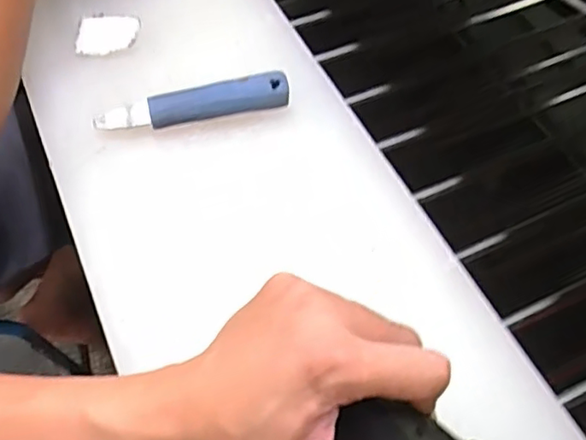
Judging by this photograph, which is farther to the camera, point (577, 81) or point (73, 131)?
point (577, 81)

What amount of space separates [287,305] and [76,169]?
27.7 cm

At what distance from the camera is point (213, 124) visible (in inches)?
19.62

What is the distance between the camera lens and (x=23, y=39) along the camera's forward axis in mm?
489

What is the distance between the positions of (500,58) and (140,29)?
502 millimetres

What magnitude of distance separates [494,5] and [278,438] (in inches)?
34.95

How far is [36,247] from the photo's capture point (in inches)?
29.25

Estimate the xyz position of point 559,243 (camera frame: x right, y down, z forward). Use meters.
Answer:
(0.326, 0.029, 0.749)

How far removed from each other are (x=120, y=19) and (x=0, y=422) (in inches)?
15.45

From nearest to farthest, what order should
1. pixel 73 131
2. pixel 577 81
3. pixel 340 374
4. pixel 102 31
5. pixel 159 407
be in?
pixel 340 374
pixel 159 407
pixel 73 131
pixel 102 31
pixel 577 81

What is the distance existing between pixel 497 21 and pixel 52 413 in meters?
0.92

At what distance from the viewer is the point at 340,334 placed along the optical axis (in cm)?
27.0

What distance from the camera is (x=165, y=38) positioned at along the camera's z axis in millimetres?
549

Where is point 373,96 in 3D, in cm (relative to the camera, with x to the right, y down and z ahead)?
(8.0, -12.2, 60.3)

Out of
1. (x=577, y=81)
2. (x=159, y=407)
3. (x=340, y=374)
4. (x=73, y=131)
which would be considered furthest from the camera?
(x=577, y=81)

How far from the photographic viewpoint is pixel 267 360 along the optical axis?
0.905 ft

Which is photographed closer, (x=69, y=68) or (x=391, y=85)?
(x=69, y=68)

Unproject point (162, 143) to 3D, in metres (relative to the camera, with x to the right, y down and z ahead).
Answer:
(-0.107, -0.063, 0.498)

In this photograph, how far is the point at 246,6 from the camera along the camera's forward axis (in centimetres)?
58.7

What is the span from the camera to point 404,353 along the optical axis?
26.7 cm

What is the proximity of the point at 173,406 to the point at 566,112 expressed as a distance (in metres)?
0.76

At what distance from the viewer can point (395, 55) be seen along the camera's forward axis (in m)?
0.64

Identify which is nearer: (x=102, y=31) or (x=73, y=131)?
(x=73, y=131)
